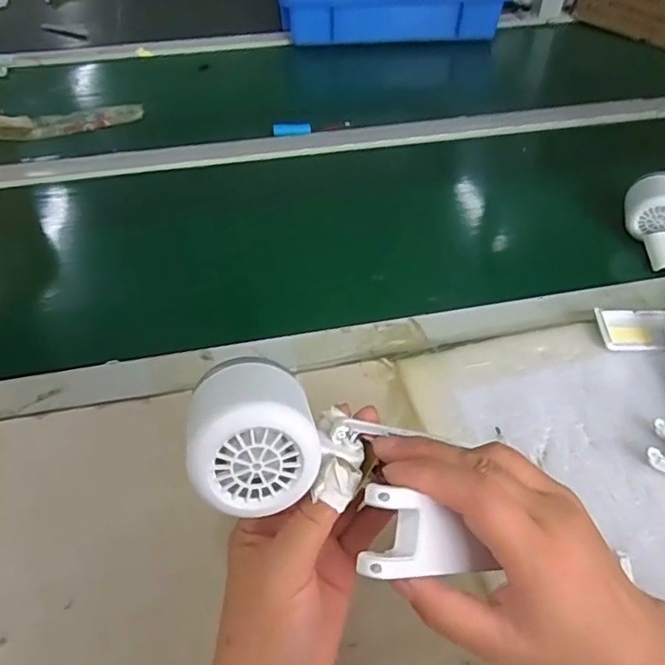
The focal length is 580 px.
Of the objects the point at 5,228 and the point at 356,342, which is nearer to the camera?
the point at 356,342

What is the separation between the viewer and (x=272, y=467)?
0.25 meters

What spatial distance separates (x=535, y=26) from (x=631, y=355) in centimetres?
79.3

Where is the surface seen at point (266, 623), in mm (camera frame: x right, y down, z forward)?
(-29, 129, 257)

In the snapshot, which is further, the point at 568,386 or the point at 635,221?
the point at 635,221

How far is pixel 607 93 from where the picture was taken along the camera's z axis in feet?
3.46

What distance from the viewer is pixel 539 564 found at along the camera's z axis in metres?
0.24

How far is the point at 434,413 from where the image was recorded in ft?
1.52

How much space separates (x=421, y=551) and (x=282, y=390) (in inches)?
3.77

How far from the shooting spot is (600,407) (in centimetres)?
46.5

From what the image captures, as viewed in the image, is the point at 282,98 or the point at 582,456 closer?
the point at 582,456

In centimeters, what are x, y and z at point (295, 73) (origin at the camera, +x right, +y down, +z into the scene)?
(-6.0, -42.7, 96.0)

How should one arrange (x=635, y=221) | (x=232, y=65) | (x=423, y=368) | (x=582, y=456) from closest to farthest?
(x=582, y=456) < (x=423, y=368) < (x=635, y=221) < (x=232, y=65)

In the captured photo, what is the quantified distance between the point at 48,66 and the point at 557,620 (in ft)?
3.16

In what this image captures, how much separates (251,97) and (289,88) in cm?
7.2

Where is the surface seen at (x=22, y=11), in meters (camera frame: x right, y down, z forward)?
(-0.568, -0.589, 1.064)

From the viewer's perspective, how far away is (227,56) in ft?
2.92

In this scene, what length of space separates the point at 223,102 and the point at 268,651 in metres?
0.83

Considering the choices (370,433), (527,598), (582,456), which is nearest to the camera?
(527,598)

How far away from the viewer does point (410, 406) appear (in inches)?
18.45

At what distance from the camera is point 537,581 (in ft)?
0.78

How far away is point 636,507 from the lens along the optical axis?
16.43 inches

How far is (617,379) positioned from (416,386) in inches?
6.55
